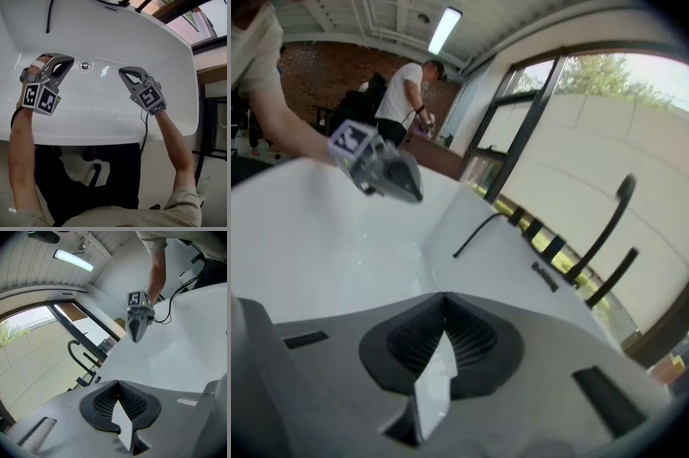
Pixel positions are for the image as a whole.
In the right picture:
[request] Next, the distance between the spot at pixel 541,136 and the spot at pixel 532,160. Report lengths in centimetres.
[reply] 26.3 centimetres
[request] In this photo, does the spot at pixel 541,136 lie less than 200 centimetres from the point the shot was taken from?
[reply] Yep
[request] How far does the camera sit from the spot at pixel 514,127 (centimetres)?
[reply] 133.9 centimetres
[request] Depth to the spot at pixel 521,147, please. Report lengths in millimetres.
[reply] 1234 millimetres
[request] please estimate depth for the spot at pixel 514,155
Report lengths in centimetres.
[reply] 127.9 centimetres
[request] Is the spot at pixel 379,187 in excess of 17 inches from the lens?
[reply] Nope
